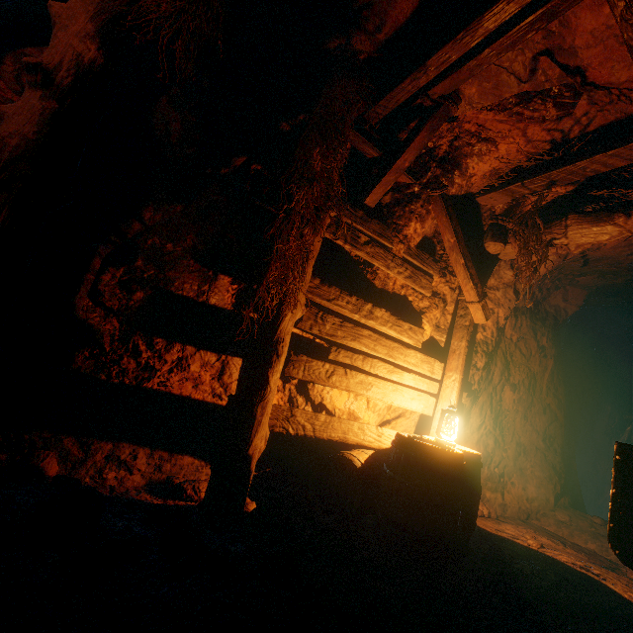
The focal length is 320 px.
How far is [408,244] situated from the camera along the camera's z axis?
3.99 metres

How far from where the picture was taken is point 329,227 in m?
3.38

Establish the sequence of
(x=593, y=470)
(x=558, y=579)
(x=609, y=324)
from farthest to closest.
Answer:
(x=593, y=470), (x=609, y=324), (x=558, y=579)

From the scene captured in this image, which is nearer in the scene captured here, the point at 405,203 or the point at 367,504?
the point at 367,504

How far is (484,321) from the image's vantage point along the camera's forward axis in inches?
164

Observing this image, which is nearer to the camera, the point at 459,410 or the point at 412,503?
the point at 412,503

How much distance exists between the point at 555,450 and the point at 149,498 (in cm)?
710

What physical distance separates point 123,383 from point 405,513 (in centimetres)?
260

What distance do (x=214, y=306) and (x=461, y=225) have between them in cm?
336

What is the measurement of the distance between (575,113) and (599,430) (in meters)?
8.78

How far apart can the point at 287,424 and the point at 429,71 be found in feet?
11.1

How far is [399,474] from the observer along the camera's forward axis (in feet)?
9.04

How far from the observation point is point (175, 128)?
8.96ft

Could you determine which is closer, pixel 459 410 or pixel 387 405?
pixel 387 405

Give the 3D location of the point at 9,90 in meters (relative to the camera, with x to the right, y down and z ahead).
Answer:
(-2.14, -1.57, 2.20)

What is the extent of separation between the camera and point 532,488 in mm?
5770

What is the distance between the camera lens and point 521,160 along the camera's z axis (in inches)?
145

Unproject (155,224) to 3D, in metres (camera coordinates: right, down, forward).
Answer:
(-1.44, -0.83, 2.83)

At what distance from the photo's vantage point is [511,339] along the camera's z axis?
5.84 m

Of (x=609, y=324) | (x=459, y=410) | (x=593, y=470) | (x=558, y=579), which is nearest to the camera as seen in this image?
(x=558, y=579)

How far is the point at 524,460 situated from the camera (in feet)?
19.4

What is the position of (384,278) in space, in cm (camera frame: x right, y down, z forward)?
(84, -47, 394)

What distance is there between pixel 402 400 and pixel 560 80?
348 centimetres
